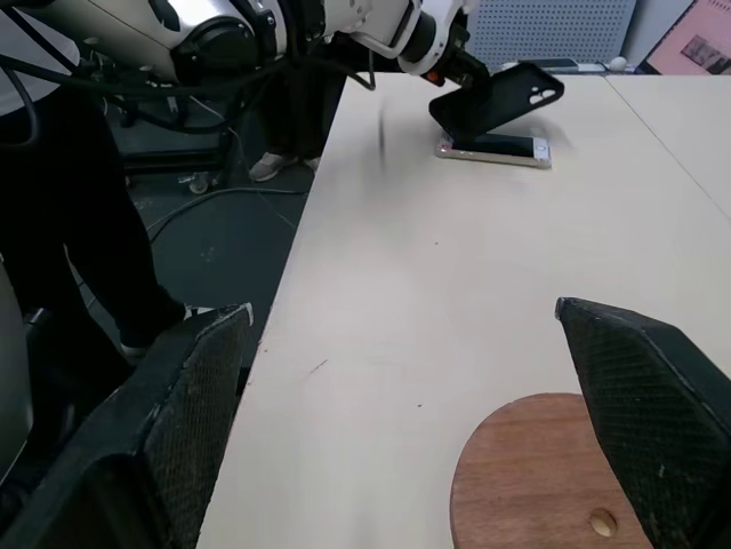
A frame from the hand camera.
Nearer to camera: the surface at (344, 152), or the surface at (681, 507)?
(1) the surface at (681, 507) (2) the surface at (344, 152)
(1)
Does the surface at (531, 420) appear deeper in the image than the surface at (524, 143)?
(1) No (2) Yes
(1)
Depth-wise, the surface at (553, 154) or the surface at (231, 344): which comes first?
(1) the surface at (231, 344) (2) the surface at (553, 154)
(1)
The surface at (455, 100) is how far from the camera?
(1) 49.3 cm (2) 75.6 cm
(1)
